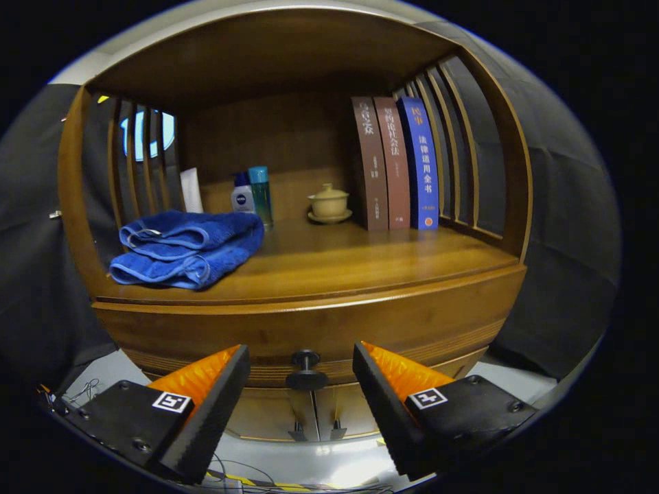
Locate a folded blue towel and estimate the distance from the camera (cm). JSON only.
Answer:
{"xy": [188, 247], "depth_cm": 21.6}

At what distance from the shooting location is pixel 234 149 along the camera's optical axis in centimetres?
44.0

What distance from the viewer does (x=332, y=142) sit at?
0.462 metres

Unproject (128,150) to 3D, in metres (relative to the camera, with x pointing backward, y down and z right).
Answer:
(-0.222, -0.194, -0.321)

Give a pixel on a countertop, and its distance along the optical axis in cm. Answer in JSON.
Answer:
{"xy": [349, 263], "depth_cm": 24.1}

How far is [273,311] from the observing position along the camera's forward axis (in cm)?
16.1

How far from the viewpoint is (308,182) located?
49.0 cm

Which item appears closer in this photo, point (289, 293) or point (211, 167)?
point (289, 293)

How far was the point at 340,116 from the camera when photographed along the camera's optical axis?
44.1cm

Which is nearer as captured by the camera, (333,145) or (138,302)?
(138,302)

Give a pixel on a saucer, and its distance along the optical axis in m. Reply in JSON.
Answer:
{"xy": [329, 219], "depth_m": 0.421}

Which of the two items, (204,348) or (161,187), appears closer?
(204,348)

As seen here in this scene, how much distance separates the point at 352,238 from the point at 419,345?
0.648 ft

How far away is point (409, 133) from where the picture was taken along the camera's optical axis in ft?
1.003

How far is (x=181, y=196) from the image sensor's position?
0.392m

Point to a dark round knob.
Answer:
(305,370)

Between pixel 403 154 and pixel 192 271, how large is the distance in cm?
35.5

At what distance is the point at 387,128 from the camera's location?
1.021 feet

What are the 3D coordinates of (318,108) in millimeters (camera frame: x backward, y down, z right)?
(-428, -372, -13)

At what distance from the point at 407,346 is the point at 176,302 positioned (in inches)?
8.96

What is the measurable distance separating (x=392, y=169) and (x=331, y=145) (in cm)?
19.8
